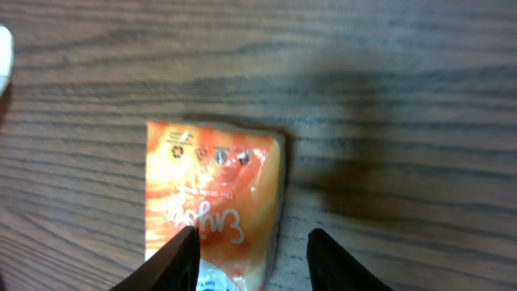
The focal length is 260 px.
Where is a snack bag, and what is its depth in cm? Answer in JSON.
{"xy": [214, 172], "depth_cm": 9.3}
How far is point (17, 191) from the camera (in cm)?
16.8
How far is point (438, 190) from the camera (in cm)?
9.6
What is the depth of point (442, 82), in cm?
9.1
